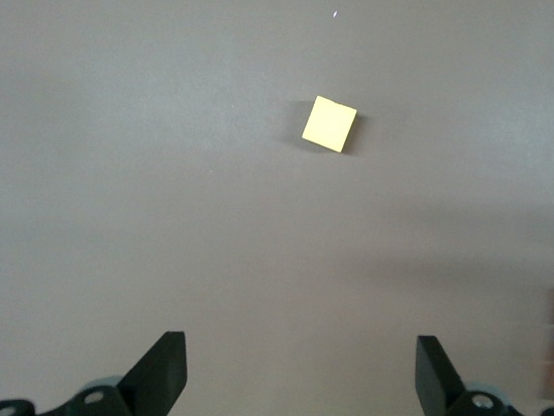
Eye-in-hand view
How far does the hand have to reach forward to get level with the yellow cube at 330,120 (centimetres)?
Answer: 39.9
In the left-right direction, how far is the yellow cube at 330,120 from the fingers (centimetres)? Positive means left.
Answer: -1.6
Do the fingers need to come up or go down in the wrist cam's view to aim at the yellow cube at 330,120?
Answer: up
